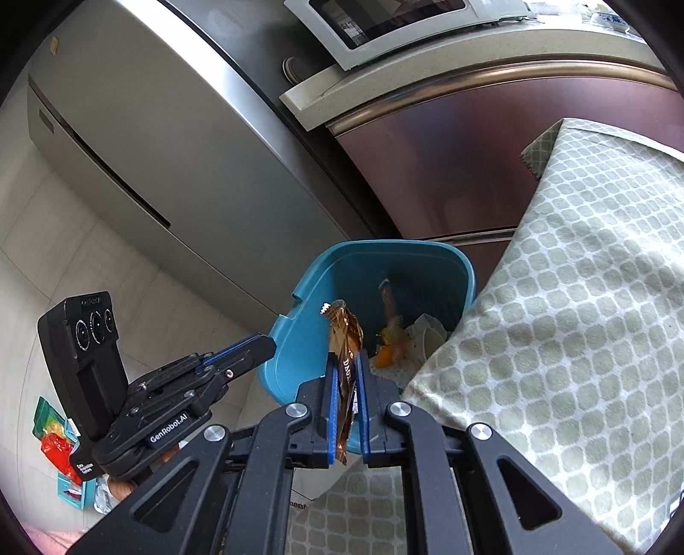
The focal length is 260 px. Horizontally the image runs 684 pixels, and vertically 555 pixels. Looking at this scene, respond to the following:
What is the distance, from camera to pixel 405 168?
422 millimetres

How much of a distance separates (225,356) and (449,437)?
0.472 feet

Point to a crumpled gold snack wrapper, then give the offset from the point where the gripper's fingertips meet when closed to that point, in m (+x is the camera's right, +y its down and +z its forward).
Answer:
(346, 337), offset (0.000, -0.016, -0.001)

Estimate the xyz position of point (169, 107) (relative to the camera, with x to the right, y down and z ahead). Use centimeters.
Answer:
(-30.3, -32.6, 28.8)

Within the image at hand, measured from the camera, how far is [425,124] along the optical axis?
33.3cm

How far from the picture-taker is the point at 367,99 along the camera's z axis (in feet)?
1.058

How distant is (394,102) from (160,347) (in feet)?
4.021

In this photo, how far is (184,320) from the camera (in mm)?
1065

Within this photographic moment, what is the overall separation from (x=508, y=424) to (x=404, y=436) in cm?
4.8

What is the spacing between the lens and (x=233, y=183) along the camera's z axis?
436 mm

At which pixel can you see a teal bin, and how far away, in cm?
[295,341], 29.6 cm

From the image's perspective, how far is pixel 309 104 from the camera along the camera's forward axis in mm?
363

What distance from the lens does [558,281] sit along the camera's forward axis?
3.74 inches

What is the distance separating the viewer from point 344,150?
423 millimetres

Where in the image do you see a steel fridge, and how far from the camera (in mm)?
(170, 149), 376 mm

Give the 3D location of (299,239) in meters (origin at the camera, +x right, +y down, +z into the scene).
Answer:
(-0.095, -0.120, 0.541)

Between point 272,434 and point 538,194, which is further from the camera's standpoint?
point 538,194

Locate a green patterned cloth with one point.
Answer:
[576,341]

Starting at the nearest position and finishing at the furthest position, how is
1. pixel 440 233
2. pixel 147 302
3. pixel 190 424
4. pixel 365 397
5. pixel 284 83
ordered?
pixel 365 397 → pixel 190 424 → pixel 284 83 → pixel 440 233 → pixel 147 302

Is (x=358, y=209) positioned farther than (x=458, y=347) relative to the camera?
Yes

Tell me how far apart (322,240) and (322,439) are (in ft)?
1.580
